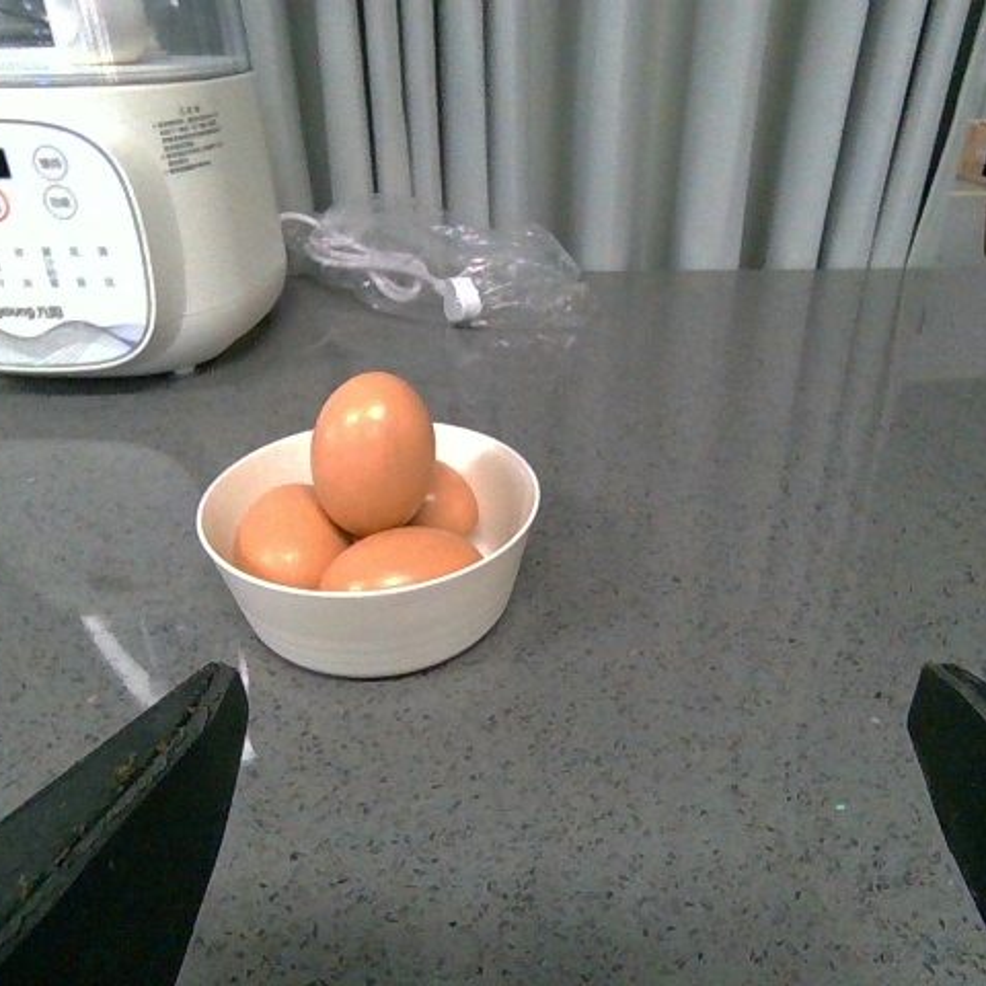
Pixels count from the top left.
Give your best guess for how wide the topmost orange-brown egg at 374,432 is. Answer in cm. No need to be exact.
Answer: Around 4 cm
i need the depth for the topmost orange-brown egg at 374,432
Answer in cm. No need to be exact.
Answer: Around 26 cm
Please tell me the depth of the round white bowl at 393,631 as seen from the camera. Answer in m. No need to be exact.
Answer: Around 0.25 m
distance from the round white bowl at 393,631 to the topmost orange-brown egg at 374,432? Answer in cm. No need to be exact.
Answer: Around 6 cm
